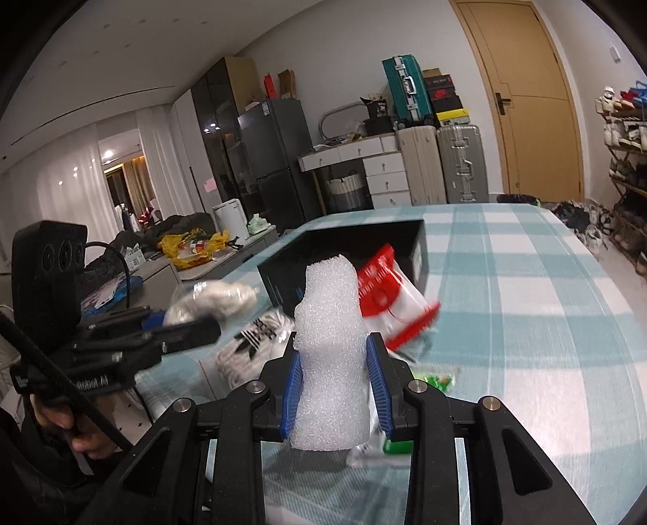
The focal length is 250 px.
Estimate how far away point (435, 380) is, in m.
0.155
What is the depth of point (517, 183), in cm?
172.5
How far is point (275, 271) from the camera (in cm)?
26.8
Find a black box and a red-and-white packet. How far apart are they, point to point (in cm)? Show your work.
Black box: pixel (358, 243), depth ≈ 33.8 cm
Red-and-white packet: pixel (396, 310), depth ≈ 16.7 cm
Offset in the image plane ≈ 7.2 cm
Depth offset = 33.8 − 16.7 = 17.1 cm
Straight-line distance = √(offset in the image plane² + depth offset²) = √(7.2² + 17.1²) = 18.6 cm
